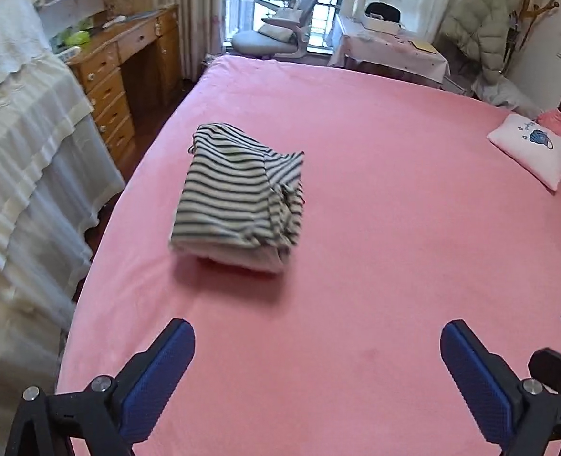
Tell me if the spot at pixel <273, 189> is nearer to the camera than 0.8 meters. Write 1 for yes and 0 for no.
1

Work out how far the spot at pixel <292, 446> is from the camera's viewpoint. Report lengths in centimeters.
~42.8 centimeters

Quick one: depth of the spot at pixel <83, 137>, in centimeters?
~105.7 centimeters

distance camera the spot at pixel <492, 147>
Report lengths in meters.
~1.039 meters

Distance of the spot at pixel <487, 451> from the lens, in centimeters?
~38.0 centimeters

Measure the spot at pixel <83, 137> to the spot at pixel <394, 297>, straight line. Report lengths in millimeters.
~1359 millimeters

